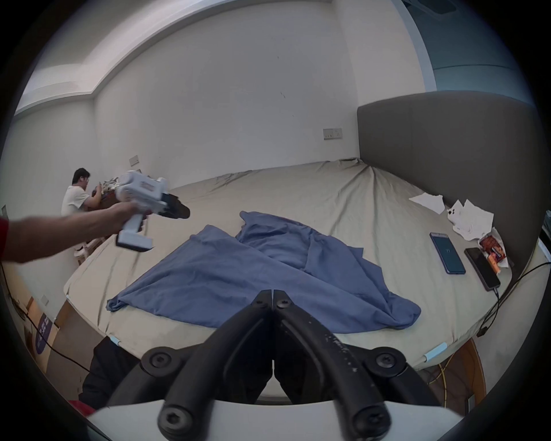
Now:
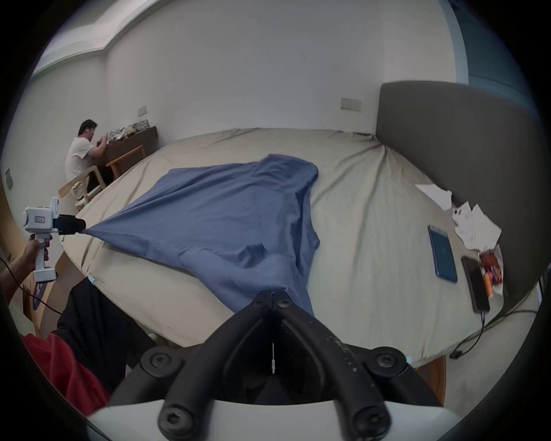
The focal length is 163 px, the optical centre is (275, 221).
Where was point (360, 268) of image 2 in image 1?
[385, 285]
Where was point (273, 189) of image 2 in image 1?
[288, 232]
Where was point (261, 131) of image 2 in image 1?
[254, 174]
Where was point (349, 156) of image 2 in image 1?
[344, 185]
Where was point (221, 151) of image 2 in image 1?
[222, 199]
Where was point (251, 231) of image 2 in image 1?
[281, 275]
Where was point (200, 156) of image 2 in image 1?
[202, 205]
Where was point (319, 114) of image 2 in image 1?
[305, 148]
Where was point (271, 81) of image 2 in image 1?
[256, 124]
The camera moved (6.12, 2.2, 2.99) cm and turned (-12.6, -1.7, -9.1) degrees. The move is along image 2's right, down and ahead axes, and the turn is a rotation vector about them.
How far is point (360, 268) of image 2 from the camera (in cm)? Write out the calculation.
Match in image 1: (385, 285)
Lens distortion: too large to triangulate
Estimated depth ~ 25.6 cm
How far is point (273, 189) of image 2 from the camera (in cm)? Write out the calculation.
Match in image 1: (288, 232)
Lens distortion: small
Corrected for the turn = (288, 232) rotated by (12.6, 1.7, 9.1) degrees = (294, 198)
Parallax in x = 294 - 273 = 21 px
Pixels from centre = 294 - 275 = 19 px
Depth = (focal length * move right - pixels from centre * move ahead) / parallax = (163 * 6.12 - 19 * 2.99) / 21 = (997.56 - 56.81) / 21 = 940.75 / 21 = 44.8 cm
